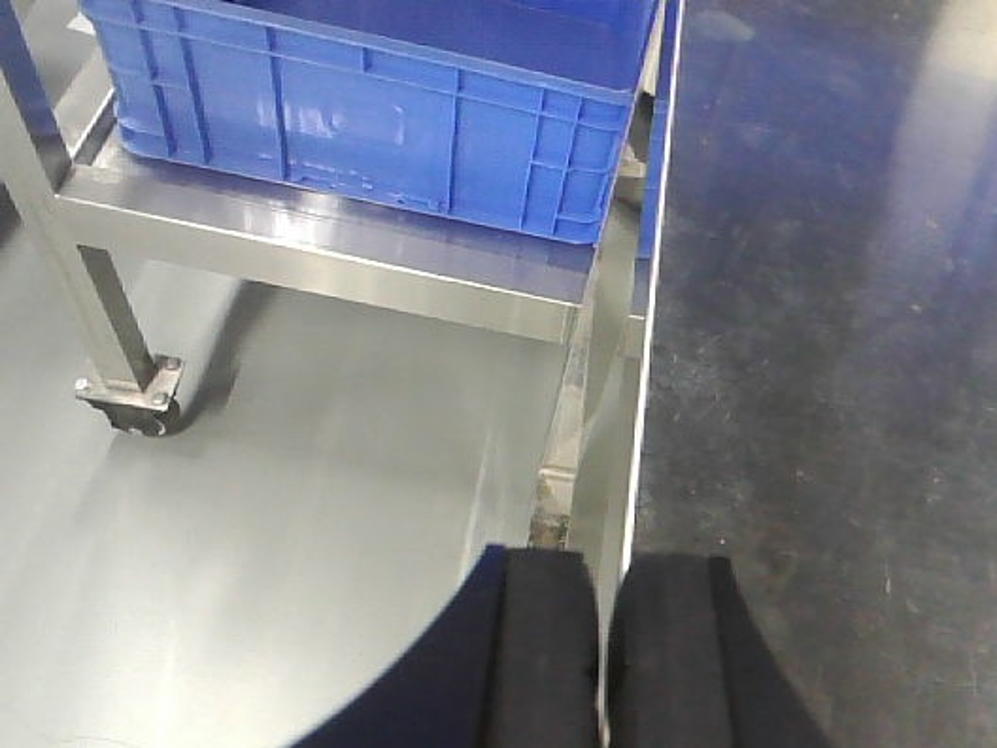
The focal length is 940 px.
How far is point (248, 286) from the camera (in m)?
1.242
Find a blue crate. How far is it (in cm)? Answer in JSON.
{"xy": [361, 112], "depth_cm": 73.3}
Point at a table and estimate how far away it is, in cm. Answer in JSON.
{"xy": [907, 378], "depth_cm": 28.5}
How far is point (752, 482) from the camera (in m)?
0.254
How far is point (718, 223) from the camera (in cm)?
30.8
